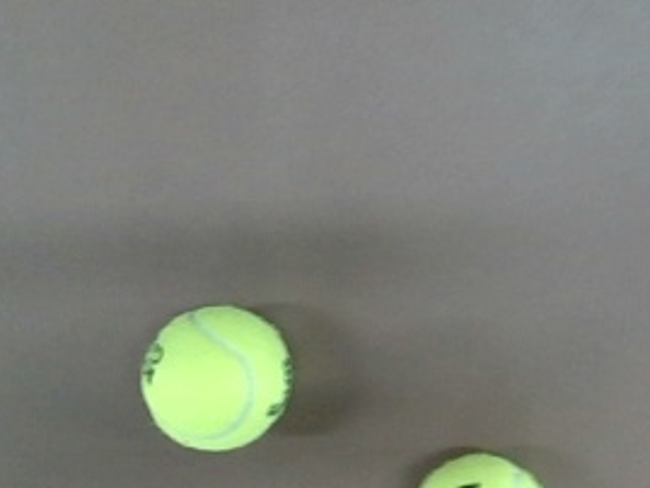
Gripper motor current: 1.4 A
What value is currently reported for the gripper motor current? It is 1.4 A.
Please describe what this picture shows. The picture shows two yellow-green tennis balls on a plain greyish-brown surface, one of them cut off by the bottom edge of the view.
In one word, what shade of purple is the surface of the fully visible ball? Yellow-green
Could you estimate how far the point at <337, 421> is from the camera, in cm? 47.8 cm.
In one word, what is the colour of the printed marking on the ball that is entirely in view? Black
